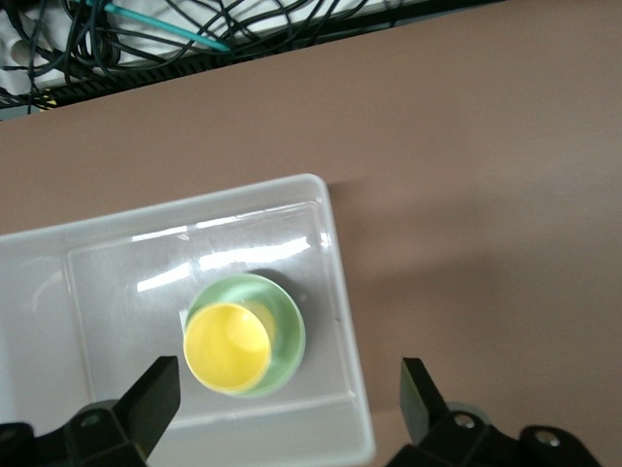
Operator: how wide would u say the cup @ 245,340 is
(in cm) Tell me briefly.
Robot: 11.4 cm wide.
